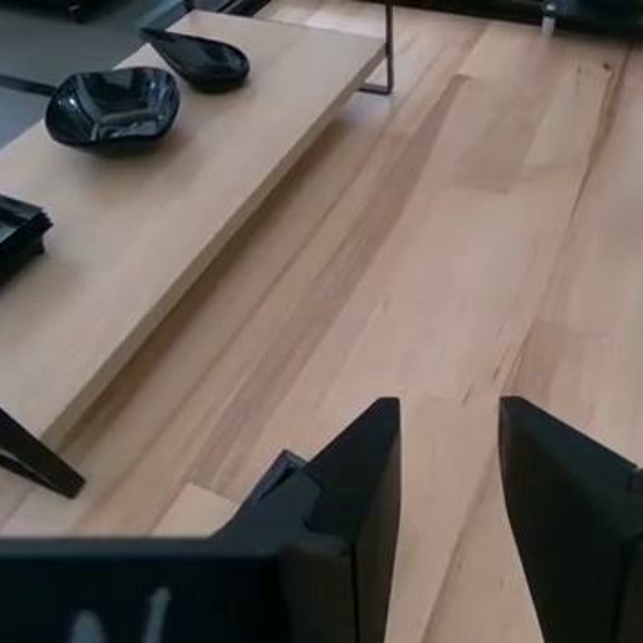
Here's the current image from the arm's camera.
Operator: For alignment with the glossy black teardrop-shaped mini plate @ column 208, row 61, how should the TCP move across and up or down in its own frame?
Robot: left by 6.1 in and up by 3.7 in
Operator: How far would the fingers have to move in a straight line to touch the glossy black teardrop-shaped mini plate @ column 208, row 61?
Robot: 16.2 in
